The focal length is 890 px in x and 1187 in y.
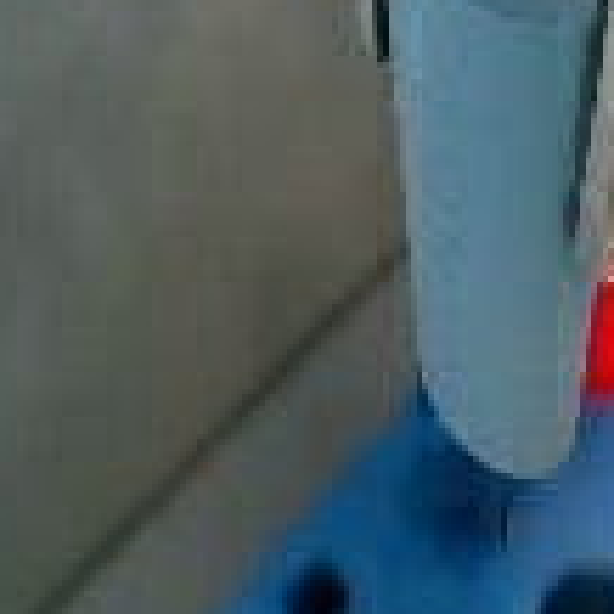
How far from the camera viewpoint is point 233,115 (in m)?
0.431

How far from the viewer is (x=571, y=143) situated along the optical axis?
0.423ft

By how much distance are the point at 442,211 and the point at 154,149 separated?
0.950ft

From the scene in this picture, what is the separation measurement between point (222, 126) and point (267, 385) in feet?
0.319

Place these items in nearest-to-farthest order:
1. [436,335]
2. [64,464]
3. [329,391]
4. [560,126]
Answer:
[560,126]
[436,335]
[64,464]
[329,391]

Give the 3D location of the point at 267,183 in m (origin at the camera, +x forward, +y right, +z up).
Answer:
(0.439, -0.018, 0.045)

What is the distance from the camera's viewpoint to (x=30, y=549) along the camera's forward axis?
40.9 cm

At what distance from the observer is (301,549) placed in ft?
1.155

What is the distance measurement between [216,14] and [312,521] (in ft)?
0.612

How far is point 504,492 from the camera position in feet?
1.054

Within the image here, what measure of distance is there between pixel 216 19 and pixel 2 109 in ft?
0.323

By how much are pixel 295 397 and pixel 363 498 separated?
0.093m

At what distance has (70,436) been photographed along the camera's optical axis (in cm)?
41.3

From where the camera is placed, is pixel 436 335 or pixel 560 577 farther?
pixel 560 577

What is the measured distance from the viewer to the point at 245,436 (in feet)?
1.435

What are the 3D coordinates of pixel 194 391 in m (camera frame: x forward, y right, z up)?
(0.432, -0.051, -0.030)

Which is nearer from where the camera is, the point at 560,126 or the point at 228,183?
the point at 560,126

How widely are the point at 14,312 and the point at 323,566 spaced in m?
0.158

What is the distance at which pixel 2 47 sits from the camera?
39.5cm

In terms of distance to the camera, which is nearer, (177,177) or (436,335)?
(436,335)

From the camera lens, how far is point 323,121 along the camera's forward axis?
0.448 meters

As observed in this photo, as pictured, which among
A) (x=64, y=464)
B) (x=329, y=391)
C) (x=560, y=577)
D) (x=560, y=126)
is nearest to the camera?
(x=560, y=126)

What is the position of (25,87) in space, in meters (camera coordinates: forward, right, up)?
(0.399, -0.118, 0.071)
